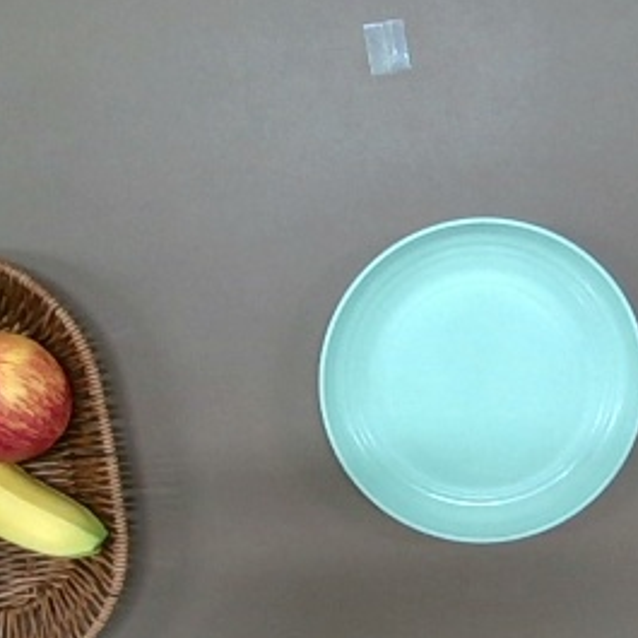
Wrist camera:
In a left-right mirrored copy of this photo, which side shows the red-yellow apple, right or left?
Options: left | right
-> right
If the hand sits mid-frame, which side of it, left or right, has more room to spare because of the red-yellow apple?
Options: left | right
-> right
